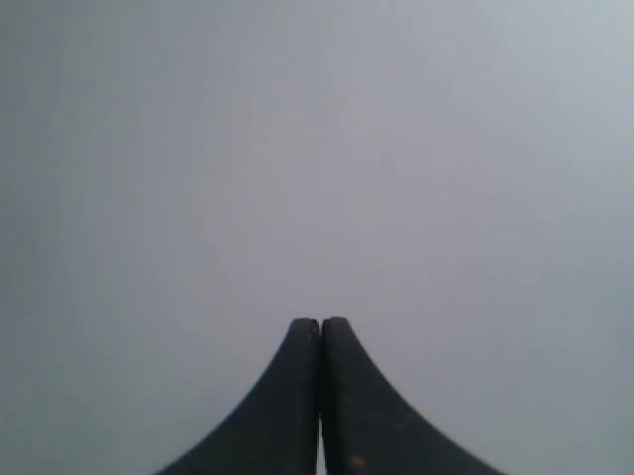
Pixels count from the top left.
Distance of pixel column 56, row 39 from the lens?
~431 millimeters.
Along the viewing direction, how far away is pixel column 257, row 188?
~415 millimeters.
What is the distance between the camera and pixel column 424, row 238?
~404 millimeters.
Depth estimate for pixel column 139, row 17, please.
~427 millimeters.
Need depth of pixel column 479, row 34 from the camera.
~408 millimeters.
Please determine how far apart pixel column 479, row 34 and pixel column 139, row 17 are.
~290 millimeters.
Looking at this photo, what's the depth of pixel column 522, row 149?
~402 millimeters.
